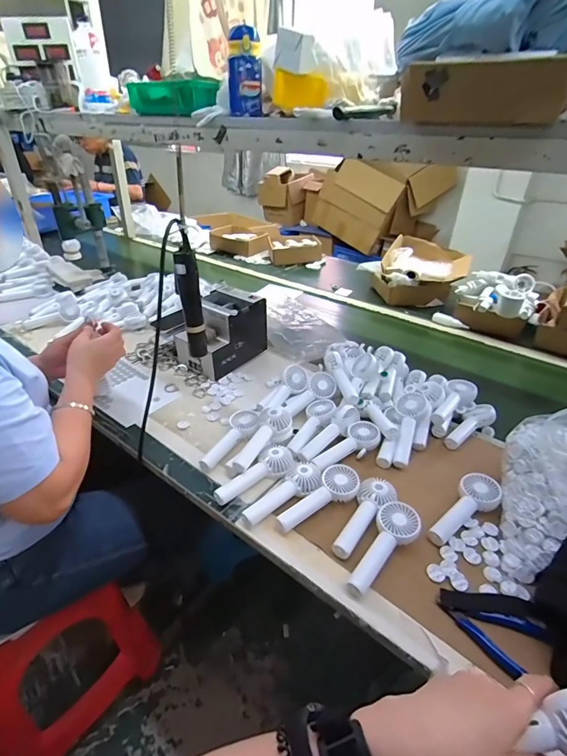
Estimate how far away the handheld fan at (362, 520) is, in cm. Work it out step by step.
Edge pixels: (388, 482), (332, 551)
Physical size: about 13.0 cm
Size in pixels = sqrt((388 - 332)^2 + (551 - 482)^2) = 89 px
Focal length: about 390 px
Depth = focal length * physical size / size in pixels = 390 * 13.0 / 89 = 57.0 cm
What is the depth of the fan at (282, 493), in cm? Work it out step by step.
Edge pixels: (248, 527), (316, 468)
Physical size: about 13.8 cm
Size in pixels = sqrt((316 - 248)^2 + (527 - 468)^2) = 90 px
Depth = focal length * physical size / size in pixels = 390 * 13.8 / 90 = 59.8 cm
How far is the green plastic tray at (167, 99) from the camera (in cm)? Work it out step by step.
Edge pixels: (127, 96), (219, 88)
Physical size: about 21.3 cm
Size in pixels = sqrt((219 - 127)^2 + (96 - 88)^2) = 92 px
Depth = focal length * physical size / size in pixels = 390 * 21.3 / 92 = 90.3 cm
